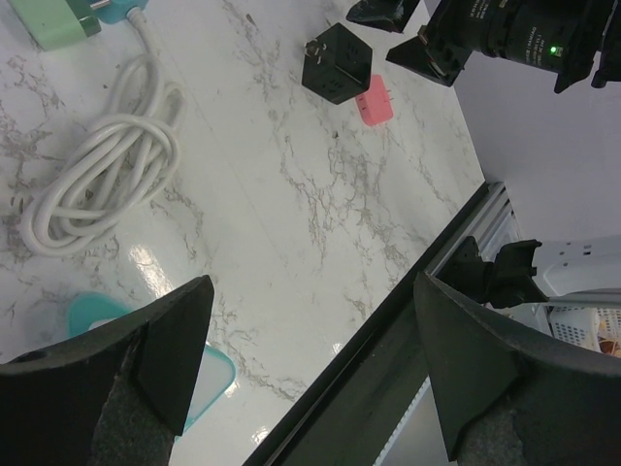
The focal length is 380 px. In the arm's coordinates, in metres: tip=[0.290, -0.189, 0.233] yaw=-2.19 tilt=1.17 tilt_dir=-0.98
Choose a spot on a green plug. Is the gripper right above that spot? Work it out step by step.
Green plug: at (53, 17)
Where the gripper would land: (148, 290)
Offset right in the picture ≈ -0.087 m
Offset up in the picture ≈ 0.189 m
Picture right, in the arm's axes = (cos(yaw), sin(yaw)) = (cos(-2.19), sin(-2.19)) = (-0.580, -0.814)
Picture up, in the arm's axes = (-sin(yaw), cos(yaw)) = (0.814, -0.580)
Move = offset right × picture right + offset up × picture up = -0.087 × (-0.580, -0.814) + 0.189 × (0.814, -0.580) = (0.204, -0.039) m
Goal = tip + move = (0.290, -0.189) + (0.204, -0.039) = (0.494, -0.228) m
Length of the move = √(0.204² + (-0.039)²) = 0.208 m
Lined up (within 0.02 m)? 0.208 ≥ 0.02, so no
